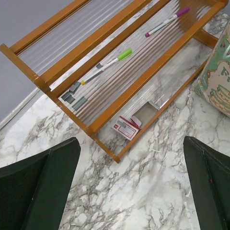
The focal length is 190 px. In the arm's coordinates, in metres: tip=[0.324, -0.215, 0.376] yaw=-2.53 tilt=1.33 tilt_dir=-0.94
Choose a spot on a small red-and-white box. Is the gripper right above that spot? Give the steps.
Small red-and-white box: at (128, 128)
Where the gripper would land: (147, 187)
Offset right in the picture ≈ -0.048 m
Offset up in the picture ≈ 0.148 m
Picture right, in the arm's axes = (cos(yaw), sin(yaw)) = (cos(-2.53), sin(-2.53)) = (-0.819, -0.574)
Picture up, in the arm's axes = (-sin(yaw), cos(yaw)) = (0.574, -0.819)
Move = offset right * picture right + offset up * picture up = -0.048 * (-0.819, -0.574) + 0.148 * (0.574, -0.819) = (0.124, -0.094) m
New position = tip + move = (0.324, -0.215) + (0.124, -0.094) = (0.448, -0.309) m
Length of the move = sqrt(0.124^2 + (-0.094)^2) = 0.156 m
Lined up (within 0.02 m)? 0.156 >= 0.02, so no
